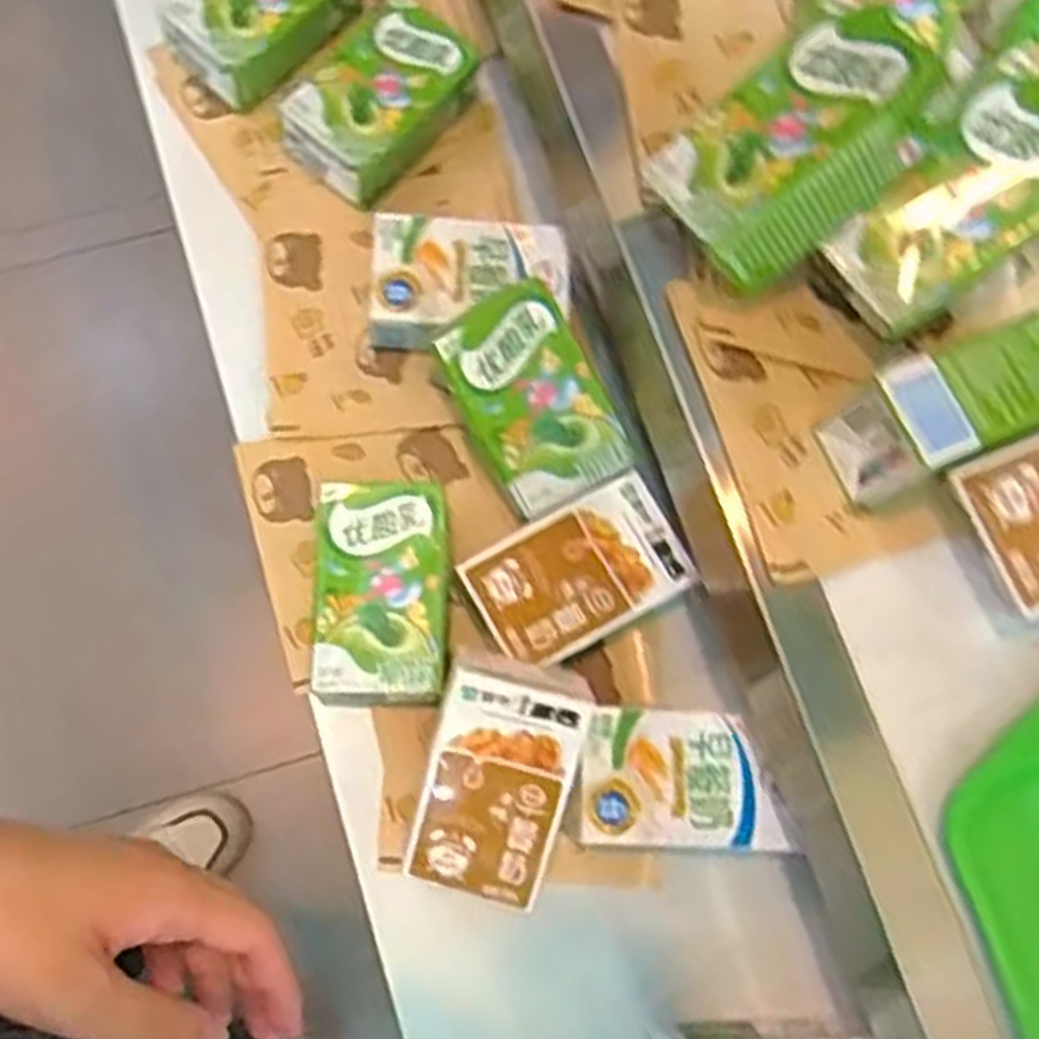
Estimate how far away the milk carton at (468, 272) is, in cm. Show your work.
Edges: (370, 281), (571, 281)
True size ≈ 11.2 cm
Apparent size = 571 - 370 = 201 px
Focal length ≈ 1060 px
Depth = focal length × true size / apparent size = 1060 × 11.2 / 201 = 59.1 cm
